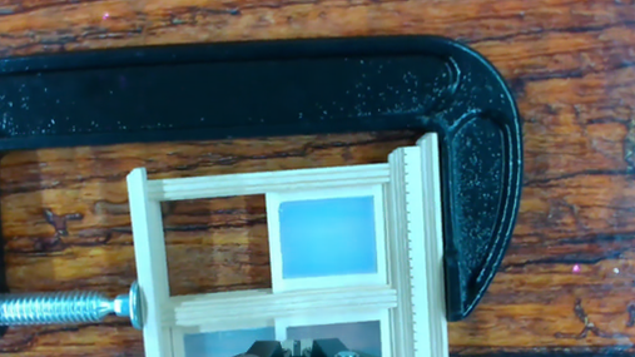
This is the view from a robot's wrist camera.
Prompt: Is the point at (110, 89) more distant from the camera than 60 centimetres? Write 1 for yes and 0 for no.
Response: 0

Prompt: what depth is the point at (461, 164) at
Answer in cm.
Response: 27.9 centimetres

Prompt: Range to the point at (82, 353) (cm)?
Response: 29.2 centimetres

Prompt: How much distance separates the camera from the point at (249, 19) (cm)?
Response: 28.6 centimetres

